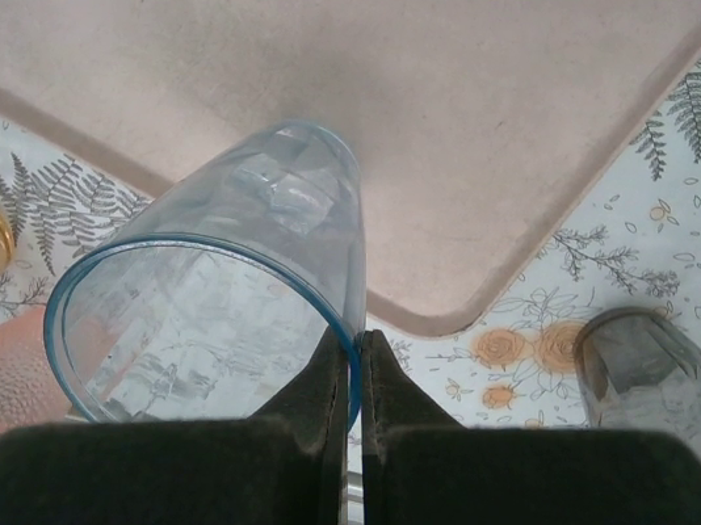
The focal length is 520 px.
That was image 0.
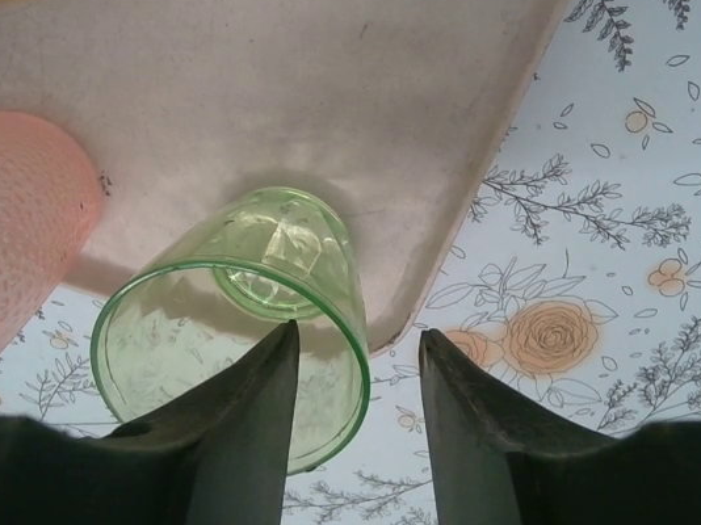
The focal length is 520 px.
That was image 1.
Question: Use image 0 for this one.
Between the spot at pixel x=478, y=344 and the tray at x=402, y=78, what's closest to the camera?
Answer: the tray at x=402, y=78

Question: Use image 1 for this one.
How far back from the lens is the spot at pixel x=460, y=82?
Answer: roughly 6.7 inches

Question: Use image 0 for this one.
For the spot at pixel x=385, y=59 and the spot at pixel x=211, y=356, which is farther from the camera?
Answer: the spot at pixel x=385, y=59

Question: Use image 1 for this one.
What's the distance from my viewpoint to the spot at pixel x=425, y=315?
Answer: roughly 8.5 inches

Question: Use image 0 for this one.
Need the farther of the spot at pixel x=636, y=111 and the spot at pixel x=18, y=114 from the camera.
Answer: the spot at pixel x=18, y=114

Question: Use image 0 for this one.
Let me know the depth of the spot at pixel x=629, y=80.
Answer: roughly 9.3 inches

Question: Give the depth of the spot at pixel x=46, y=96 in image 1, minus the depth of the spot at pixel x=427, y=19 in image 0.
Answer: -2.1 inches

